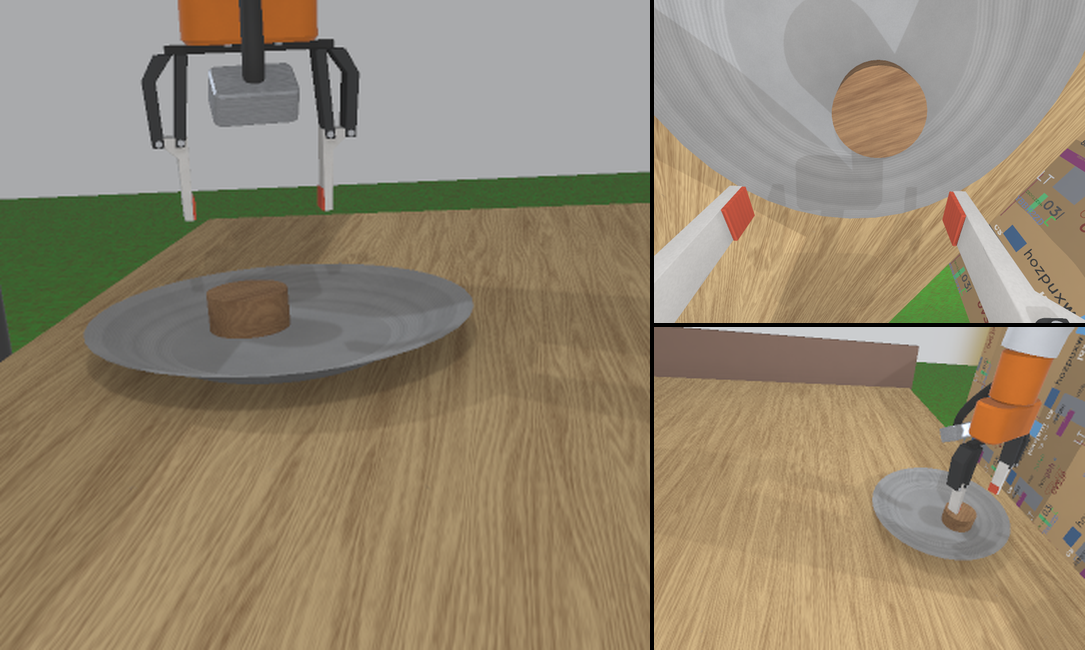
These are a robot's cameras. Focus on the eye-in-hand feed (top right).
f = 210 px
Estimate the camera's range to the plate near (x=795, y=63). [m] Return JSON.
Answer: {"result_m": 0.138}
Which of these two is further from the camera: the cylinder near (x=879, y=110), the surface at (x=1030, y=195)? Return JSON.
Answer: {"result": "surface at (x=1030, y=195)"}
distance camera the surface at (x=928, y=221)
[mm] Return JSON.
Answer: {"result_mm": 221}
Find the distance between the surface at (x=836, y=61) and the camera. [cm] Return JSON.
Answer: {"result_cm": 13.8}
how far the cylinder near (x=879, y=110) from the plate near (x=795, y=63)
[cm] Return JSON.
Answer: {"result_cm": 6.3}
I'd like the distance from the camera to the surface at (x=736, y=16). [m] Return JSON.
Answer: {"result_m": 0.124}
